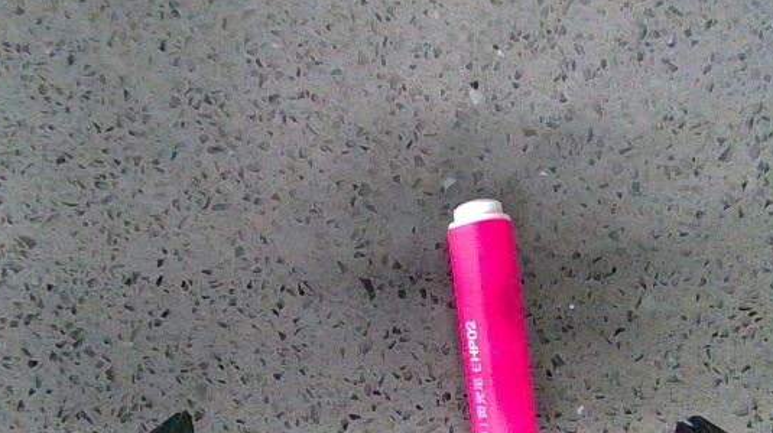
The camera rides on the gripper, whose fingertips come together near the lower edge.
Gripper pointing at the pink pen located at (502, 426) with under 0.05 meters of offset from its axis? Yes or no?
yes
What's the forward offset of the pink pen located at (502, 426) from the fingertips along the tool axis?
Something like 22 millimeters.
